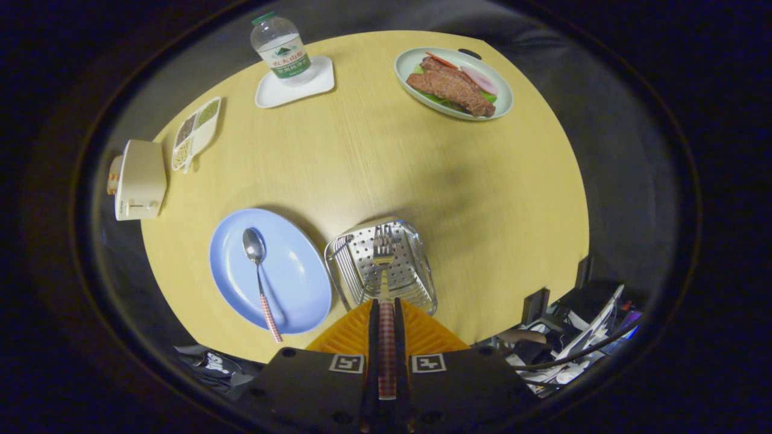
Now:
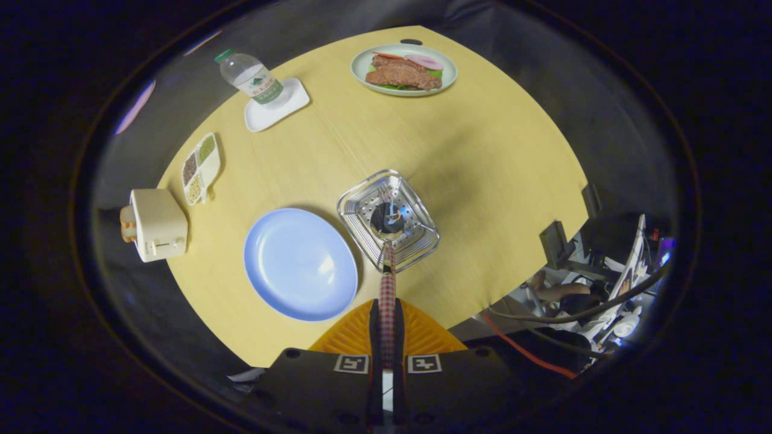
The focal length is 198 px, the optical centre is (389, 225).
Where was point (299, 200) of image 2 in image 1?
[284, 201]
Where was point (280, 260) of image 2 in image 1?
[246, 260]
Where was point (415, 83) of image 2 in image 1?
[464, 103]
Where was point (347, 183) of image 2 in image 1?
[342, 197]
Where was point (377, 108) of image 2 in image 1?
[407, 117]
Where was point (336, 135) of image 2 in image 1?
[349, 136]
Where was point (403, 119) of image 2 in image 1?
[432, 139]
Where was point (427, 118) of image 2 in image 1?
[458, 145]
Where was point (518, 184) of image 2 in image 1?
[524, 243]
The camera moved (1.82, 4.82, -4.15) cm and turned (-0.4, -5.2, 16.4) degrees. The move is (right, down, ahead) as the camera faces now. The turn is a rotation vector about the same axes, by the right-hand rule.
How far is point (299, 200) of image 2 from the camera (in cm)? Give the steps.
Same point in image 1: (284, 201)
Lens distortion: too large to triangulate
Depth by eye: about 30.4 cm
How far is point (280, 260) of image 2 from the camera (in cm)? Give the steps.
Same point in image 1: (246, 260)
Lens distortion: too large to triangulate
Depth by eye: about 30.1 cm
